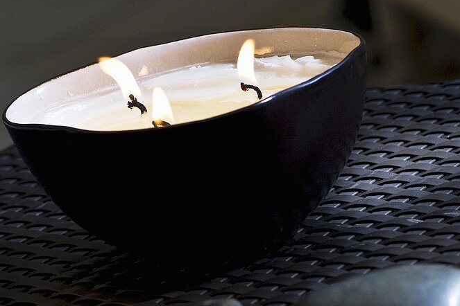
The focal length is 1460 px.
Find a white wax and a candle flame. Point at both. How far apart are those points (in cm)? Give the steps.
White wax: pixel (189, 93), depth: about 64.5 cm
Candle flame: pixel (247, 62), depth: about 63.9 cm
Offset in the image plane: about 2.9 cm
Depth offset = 64.5 - 63.9 = 0.6 cm
Straight-line distance = sqrt(offset in the image plane^2 + depth offset^2) = sqrt(2.9^2 + 0.6^2) = 3.0 cm
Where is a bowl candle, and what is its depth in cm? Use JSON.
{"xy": [199, 143], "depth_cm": 57.8}
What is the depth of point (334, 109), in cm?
60.3
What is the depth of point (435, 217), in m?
0.62
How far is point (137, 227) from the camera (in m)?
0.60
